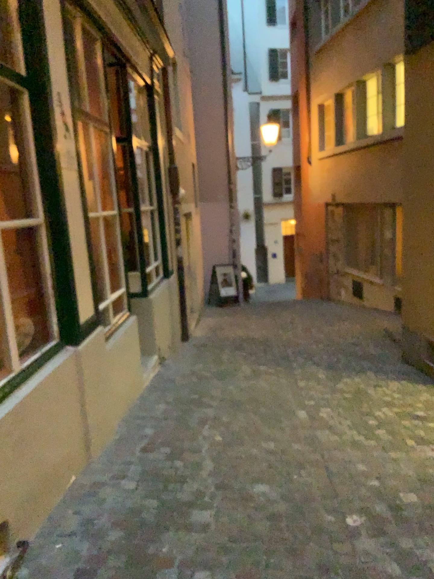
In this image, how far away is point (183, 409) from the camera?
161 inches

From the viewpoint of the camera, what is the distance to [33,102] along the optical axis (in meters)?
2.78

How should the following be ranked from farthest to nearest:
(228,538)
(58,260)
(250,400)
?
(250,400), (58,260), (228,538)

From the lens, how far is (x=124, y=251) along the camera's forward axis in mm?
4801

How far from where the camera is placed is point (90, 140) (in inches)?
140

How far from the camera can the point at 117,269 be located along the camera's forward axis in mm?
4613

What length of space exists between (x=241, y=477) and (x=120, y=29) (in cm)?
397

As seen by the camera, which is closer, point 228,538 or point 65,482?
point 228,538

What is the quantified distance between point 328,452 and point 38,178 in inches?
99.6

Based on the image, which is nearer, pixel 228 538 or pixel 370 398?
pixel 228 538

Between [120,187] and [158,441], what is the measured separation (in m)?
2.41

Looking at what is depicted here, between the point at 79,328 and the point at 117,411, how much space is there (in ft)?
3.49

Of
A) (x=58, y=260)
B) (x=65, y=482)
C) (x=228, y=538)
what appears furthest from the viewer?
(x=58, y=260)

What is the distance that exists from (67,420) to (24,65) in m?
2.06

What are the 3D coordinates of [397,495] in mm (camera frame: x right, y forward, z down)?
(998, 2650, 1165)

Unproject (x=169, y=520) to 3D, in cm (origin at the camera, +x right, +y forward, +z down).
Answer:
(-23, 242, 119)

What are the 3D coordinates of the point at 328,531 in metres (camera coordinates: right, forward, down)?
(0.54, 2.33, 1.20)

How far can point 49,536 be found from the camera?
7.52 ft

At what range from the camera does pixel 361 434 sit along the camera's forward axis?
11.6 feet

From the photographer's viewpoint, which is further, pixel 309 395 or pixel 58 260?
pixel 309 395

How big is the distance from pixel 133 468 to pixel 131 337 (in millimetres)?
1709

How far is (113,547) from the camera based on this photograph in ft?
7.20

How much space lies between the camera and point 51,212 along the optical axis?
9.60 ft
